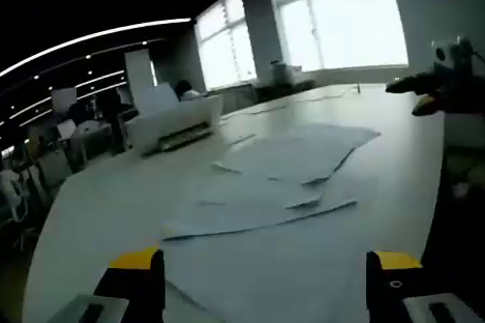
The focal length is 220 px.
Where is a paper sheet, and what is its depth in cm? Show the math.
Position in the image: (305, 154)
Endpoints: (223, 167), (363, 144)
Size in the image = sqrt((363 - 223)^2 + (167 - 144)^2) = 142 px
Actual size ≈ 33.6 cm
Depth = focal length * actual size / size in the image = 220 * 33.6 / 142 = 52.1 cm
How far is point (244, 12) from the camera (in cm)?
306.2
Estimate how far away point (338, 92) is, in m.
1.427
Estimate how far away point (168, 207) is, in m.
0.371
